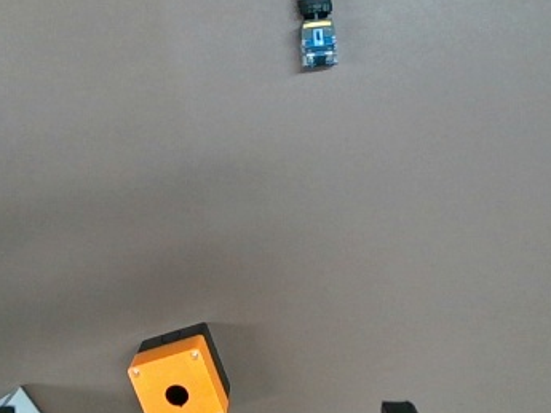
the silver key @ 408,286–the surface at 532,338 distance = not in view
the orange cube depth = 584 millimeters
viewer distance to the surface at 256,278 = 616 millimeters
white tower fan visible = no
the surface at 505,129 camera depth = 583 millimeters
